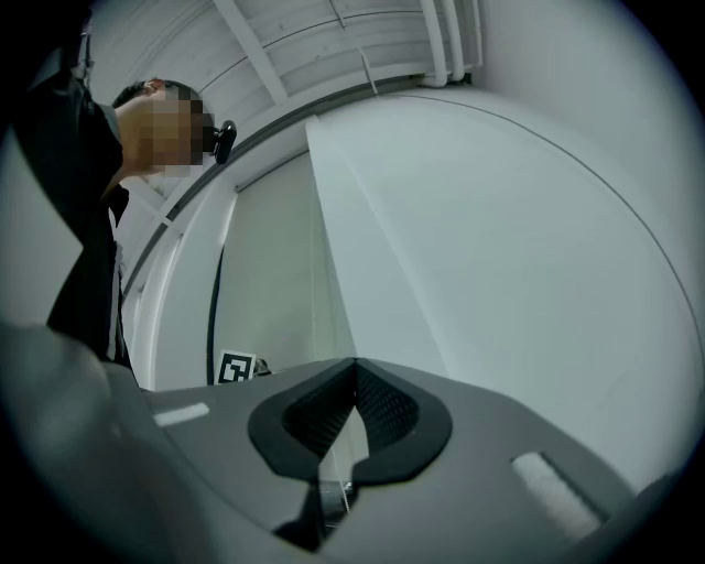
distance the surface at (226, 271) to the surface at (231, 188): 77.7 centimetres.
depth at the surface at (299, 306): 54.8 centimetres.
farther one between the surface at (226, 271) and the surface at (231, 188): The surface at (231, 188).
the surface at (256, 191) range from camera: 99.9 centimetres.
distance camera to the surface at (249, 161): 98.2 centimetres.
